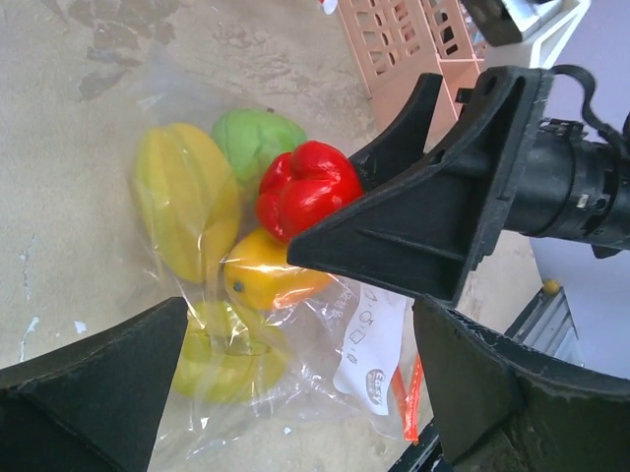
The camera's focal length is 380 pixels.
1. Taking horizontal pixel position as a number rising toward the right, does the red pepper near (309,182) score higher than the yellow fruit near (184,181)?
yes
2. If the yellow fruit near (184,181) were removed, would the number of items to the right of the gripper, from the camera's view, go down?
no
